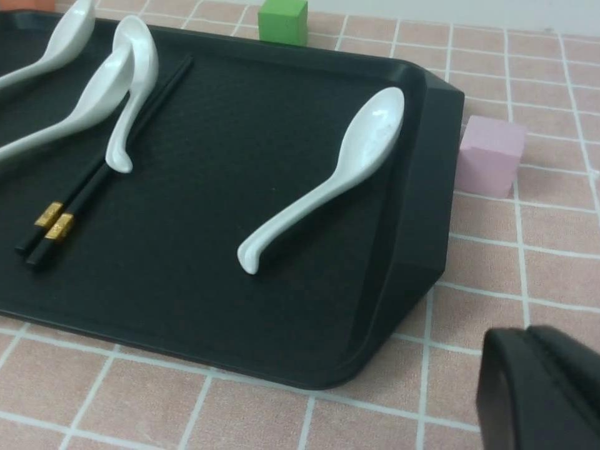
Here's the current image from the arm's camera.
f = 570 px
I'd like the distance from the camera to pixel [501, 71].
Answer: 0.469 m
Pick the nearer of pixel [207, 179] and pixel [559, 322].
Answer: pixel [559, 322]
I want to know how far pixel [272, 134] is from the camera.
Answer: 0.395 m
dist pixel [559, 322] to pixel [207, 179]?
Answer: 0.216 m
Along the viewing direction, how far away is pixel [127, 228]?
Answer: 0.325 m
